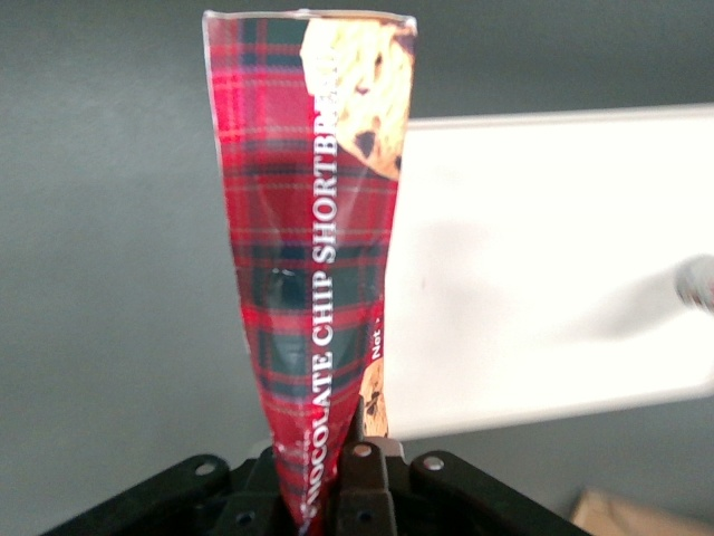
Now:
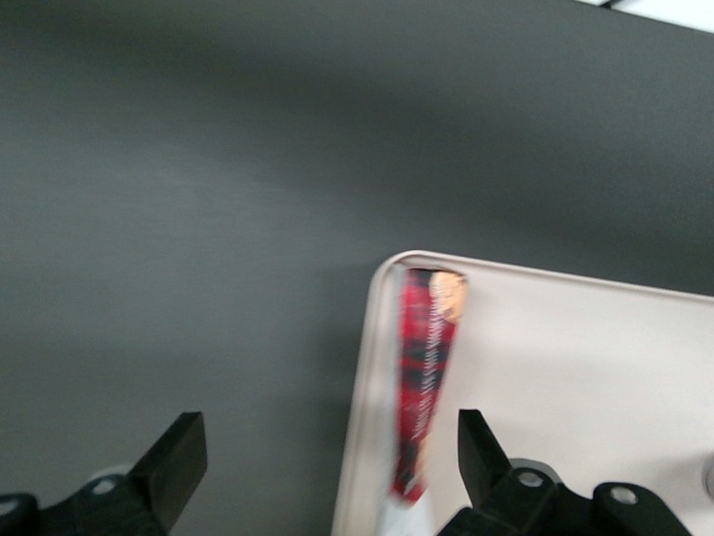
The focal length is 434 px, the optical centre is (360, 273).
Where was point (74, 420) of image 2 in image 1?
[67, 376]
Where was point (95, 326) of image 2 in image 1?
[53, 282]
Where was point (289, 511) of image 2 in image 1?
hidden
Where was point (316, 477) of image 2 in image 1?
hidden
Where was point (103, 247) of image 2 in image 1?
[28, 196]
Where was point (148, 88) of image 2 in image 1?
out of view
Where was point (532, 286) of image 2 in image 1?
[498, 138]
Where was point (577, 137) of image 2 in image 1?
out of view
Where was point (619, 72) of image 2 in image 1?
out of view
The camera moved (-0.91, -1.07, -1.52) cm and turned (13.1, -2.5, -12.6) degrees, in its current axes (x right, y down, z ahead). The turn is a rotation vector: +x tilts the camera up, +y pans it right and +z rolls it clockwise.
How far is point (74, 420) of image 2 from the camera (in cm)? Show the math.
Match in image 1: (67, 376)
Lens distortion: small
Corrected for the turn = (67, 376) rotated by (-13.1, 2.5, 12.6) degrees = (49, 413)
Parallax in x = 49 - 74 = -25 px
Pixels from centre = 49 - 360 = -311 px
Depth = (focal length · move right - pixels from centre · move ahead) / parallax = (434 · (-0.91) - (-311) · (-1.52)) / (-25) = (-394.94 - 472.72) / (-25) = -867.66 / (-25) = 34.7 cm
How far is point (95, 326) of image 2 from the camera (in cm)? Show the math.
Match in image 1: (53, 282)
Lens distortion: small
Corrected for the turn = (53, 282) rotated by (-13.1, 2.5, 12.6) degrees = (71, 316)
Parallax in x = 71 - 95 = -24 px
Pixels from centre = 71 - 360 = -289 px
Depth = (focal length · move right - pixels from centre · move ahead) / parallax = (434 · (-0.91) - (-289) · (-1.52)) / (-24) = (-394.94 - 439.28) / (-24) = -834.22 / (-24) = 34.8 cm
